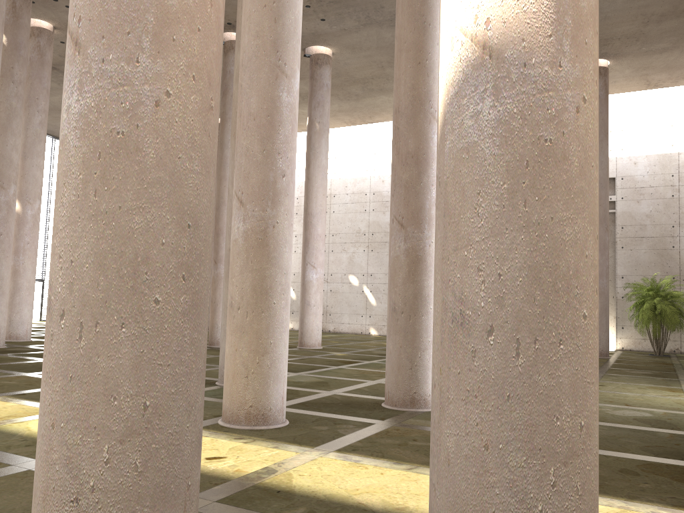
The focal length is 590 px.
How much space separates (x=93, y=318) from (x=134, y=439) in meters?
0.59

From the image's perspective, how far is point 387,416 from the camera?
8.23 m

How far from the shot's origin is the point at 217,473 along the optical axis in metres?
5.25

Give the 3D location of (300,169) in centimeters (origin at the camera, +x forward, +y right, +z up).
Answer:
(3297, -232, 485)

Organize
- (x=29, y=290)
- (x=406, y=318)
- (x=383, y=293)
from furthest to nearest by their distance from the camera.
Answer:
1. (x=383, y=293)
2. (x=29, y=290)
3. (x=406, y=318)

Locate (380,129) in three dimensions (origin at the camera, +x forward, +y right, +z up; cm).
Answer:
(3109, 202, 668)

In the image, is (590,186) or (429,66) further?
(429,66)

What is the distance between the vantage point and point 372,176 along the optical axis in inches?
1215

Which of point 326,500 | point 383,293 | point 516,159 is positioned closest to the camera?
point 516,159

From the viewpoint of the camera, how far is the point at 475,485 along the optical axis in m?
2.63

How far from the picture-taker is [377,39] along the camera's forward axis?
20.1 metres

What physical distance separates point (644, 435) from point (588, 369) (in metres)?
5.83

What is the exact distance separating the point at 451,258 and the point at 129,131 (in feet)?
5.38

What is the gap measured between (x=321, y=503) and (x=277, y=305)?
3158mm

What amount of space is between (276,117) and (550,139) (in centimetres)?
526

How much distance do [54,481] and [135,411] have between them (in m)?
0.48

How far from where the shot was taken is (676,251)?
79.2 ft

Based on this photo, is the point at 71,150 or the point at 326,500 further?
the point at 326,500

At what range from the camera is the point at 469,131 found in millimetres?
2801

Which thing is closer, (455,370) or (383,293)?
(455,370)

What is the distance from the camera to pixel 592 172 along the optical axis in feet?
9.11

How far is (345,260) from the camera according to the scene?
31140mm

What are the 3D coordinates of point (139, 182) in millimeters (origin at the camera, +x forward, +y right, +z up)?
(2794, -953, 348)
